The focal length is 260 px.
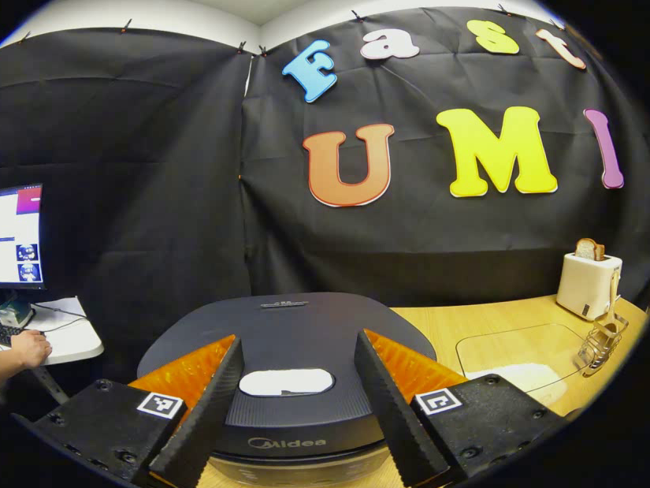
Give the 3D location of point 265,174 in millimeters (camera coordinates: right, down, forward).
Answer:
(-214, -284, 851)

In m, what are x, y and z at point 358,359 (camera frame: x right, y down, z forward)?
(0.021, 0.078, 0.134)

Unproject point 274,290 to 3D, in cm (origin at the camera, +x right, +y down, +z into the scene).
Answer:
(-18.0, 19.3, 87.9)

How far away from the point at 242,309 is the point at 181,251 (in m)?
0.65

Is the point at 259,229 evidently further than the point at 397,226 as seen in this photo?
Yes

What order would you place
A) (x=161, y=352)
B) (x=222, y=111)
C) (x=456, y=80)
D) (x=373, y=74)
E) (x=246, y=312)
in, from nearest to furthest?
(x=161, y=352) → (x=246, y=312) → (x=456, y=80) → (x=373, y=74) → (x=222, y=111)

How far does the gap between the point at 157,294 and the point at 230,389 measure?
31.64 inches

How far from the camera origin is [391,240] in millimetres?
685

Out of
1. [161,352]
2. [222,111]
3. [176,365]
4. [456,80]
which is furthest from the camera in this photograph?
[222,111]

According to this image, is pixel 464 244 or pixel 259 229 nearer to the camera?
pixel 464 244

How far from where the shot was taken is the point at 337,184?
2.482 ft

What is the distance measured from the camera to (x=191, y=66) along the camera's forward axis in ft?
2.22

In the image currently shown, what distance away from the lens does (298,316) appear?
8.82 inches

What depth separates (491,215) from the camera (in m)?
0.55

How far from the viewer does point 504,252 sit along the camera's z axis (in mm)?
549

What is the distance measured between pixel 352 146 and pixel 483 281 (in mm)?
605

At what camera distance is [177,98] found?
2.228 ft

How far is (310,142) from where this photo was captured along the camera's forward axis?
0.81 meters

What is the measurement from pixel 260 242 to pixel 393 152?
0.57 meters

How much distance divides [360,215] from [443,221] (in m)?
0.24

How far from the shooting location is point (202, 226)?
79.9 centimetres

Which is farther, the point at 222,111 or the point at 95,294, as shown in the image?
the point at 222,111

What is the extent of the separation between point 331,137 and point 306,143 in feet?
0.31
